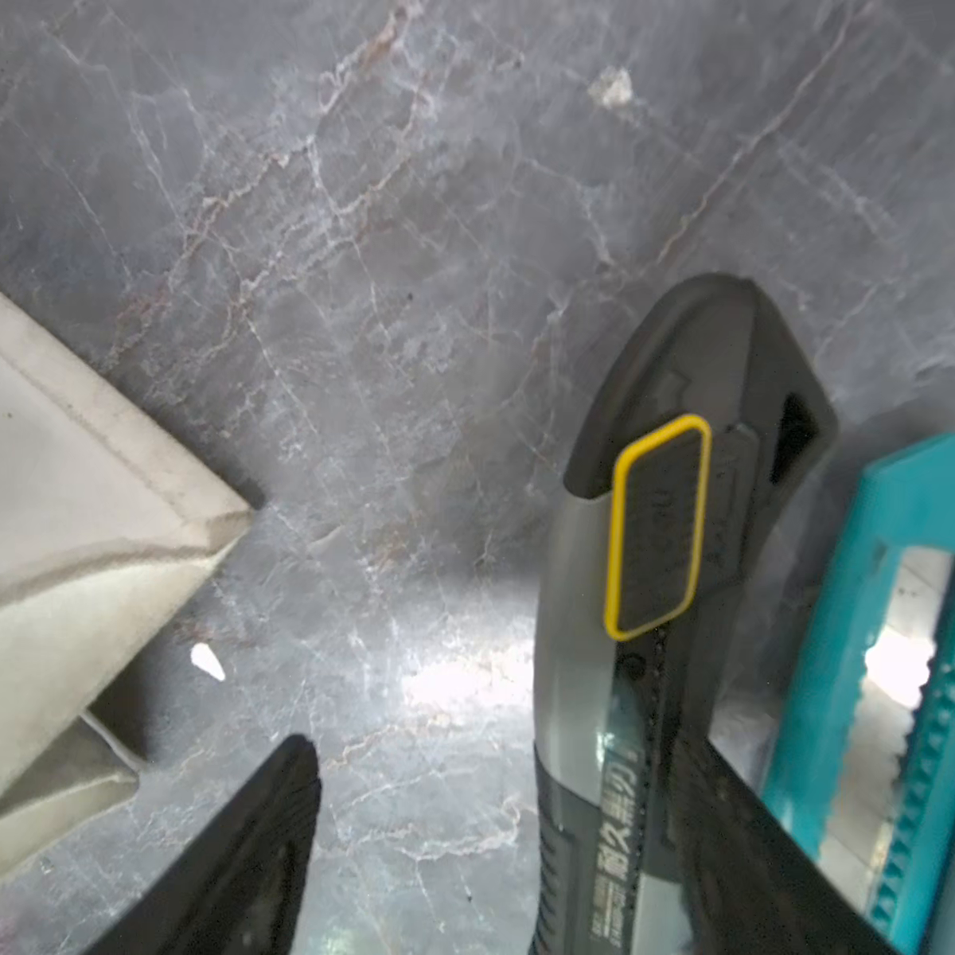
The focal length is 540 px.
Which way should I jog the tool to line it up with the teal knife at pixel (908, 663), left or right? right
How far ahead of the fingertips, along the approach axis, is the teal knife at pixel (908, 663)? 0.7 centimetres
